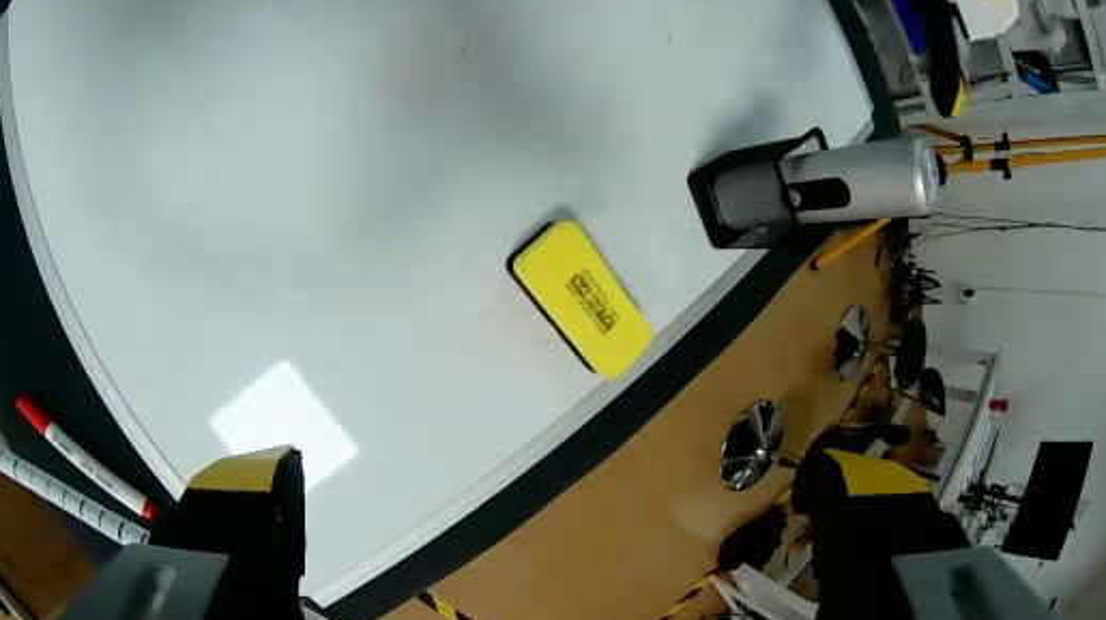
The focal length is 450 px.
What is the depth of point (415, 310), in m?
0.272
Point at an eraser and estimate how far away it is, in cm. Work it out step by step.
Location: (580, 297)
Opposite edges: (553, 324), (615, 274)
Size in pixels = √((615 - 553)² + (324 - 274)²) = 80 px
Real size ≈ 5.3 cm
Distance from the camera = focal length · real size / size in pixels = 450 · 5.3 / 80 = 29.8 cm
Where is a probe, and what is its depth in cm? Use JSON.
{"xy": [836, 183], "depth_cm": 24.4}
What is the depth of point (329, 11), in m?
0.239
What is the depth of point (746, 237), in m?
0.357
